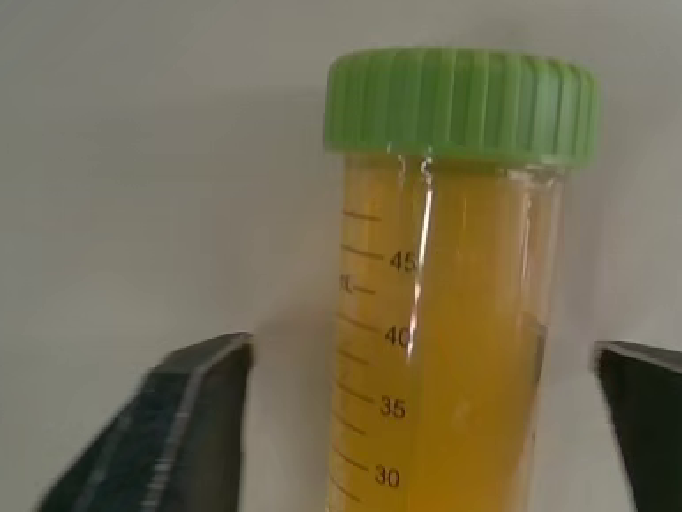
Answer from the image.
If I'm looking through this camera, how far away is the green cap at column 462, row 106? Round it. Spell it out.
eight centimetres

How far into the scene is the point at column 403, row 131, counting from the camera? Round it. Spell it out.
nine centimetres

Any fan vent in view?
no

